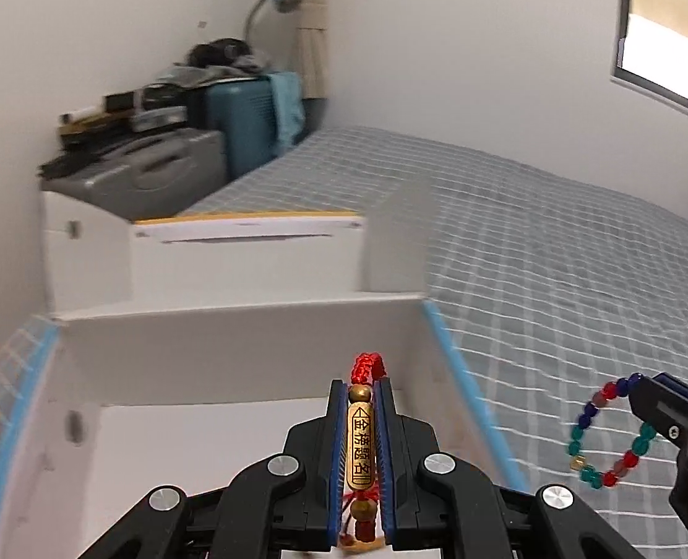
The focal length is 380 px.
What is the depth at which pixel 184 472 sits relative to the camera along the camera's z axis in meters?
0.290

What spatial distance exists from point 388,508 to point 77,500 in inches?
13.17

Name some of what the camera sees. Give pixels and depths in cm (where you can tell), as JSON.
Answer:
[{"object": "bead ring", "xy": [609, 433]}, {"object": "open white box", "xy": [250, 343], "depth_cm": 32.1}, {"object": "red cord bracelet", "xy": [362, 448]}]

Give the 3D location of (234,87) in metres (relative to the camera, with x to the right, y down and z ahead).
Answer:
(-0.300, -0.527, 0.918)

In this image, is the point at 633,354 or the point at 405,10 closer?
the point at 633,354

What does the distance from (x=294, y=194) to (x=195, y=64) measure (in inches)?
21.43

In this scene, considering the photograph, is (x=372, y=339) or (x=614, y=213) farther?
(x=614, y=213)

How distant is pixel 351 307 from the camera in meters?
0.318

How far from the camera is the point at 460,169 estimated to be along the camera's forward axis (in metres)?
1.062

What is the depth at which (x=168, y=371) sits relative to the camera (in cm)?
32.2

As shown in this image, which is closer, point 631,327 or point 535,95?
point 631,327

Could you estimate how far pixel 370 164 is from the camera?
1083 millimetres

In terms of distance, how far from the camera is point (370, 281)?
0.538m

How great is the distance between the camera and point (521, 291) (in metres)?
0.596

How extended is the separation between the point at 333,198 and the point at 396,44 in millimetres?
684

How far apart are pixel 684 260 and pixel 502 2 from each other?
0.971 metres

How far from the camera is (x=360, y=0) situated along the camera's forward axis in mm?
1062

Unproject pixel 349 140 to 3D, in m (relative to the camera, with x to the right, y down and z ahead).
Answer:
(0.015, -0.460, 1.199)
